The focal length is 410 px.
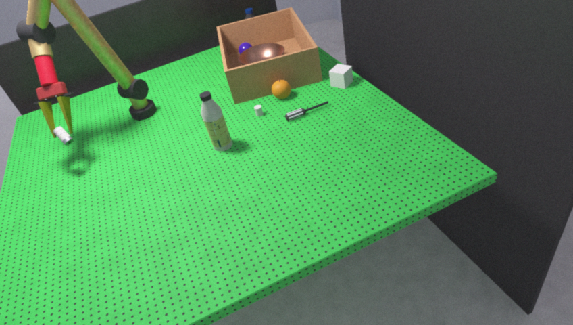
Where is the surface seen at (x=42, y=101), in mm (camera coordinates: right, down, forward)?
(-675, -167, 1126)

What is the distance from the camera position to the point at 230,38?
5.245 feet

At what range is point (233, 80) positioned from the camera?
128.5cm

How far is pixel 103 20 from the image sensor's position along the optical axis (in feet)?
5.225

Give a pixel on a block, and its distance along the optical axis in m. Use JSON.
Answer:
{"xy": [341, 76], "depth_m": 1.260}

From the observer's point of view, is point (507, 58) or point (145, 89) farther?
point (145, 89)

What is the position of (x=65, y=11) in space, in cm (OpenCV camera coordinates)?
(-58.6, -40.1, 108.3)

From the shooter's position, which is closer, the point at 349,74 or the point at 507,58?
the point at 507,58

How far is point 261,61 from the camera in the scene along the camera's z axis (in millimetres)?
1265

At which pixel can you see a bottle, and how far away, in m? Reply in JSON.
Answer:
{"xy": [215, 122], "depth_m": 1.092}

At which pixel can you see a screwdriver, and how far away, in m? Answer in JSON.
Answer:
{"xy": [301, 112], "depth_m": 1.199}

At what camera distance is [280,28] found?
5.285 feet

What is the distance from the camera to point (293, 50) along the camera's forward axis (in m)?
1.557

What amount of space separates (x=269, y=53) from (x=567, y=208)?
107.6 centimetres

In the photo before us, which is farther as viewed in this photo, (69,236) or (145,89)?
(145,89)

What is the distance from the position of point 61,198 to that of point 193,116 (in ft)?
1.487

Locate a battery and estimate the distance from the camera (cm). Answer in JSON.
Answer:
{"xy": [63, 135], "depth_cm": 113.1}

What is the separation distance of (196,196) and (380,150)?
479 mm

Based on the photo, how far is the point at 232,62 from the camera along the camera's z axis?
5.170ft

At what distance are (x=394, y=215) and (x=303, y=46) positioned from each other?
82.9 cm

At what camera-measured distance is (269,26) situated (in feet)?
5.246
